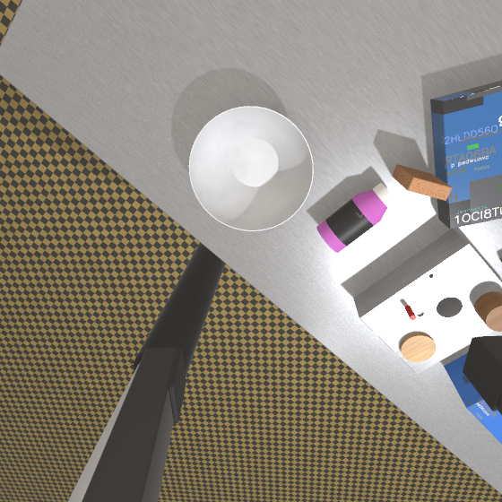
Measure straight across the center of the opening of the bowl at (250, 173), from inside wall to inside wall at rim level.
About 5.5 in.
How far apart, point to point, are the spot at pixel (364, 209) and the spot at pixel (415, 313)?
About 6.3 in.
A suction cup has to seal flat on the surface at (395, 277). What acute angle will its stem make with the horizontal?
About 0 deg.
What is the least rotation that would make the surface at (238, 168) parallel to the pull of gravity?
About 90 deg.
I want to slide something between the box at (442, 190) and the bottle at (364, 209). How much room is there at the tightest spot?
About 0.6 in.
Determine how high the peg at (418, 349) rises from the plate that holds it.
About 0.3 in.
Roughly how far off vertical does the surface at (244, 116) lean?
About 34 deg.
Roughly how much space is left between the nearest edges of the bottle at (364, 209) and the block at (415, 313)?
About 3.2 in.
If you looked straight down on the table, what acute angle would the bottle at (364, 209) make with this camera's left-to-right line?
About 44 deg.
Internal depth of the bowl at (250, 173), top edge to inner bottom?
About 2.2 in.
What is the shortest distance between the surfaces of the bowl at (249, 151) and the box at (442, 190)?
About 4.0 in.
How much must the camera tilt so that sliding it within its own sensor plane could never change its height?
About 26 deg.
